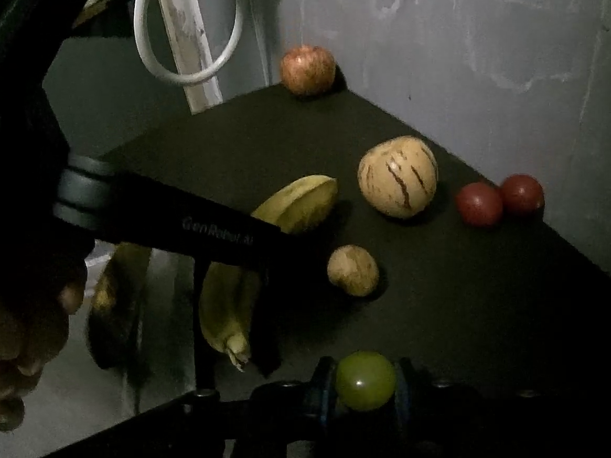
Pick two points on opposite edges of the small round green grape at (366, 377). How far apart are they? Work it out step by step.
True size ≈ 2.2 cm
Edge pixels: (366, 351), (366, 412)
Apparent size = 412 - 351 = 61 px
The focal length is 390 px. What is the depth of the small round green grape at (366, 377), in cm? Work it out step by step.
Distance = focal length × true size / apparent size = 390 × 2.2 / 61 = 14.1 cm
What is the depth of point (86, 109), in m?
0.78
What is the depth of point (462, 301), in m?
0.22
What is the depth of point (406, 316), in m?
0.22
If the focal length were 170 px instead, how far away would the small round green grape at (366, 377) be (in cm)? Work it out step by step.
Distance = focal length × true size / apparent size = 170 × 2.2 / 61 = 6.1 cm
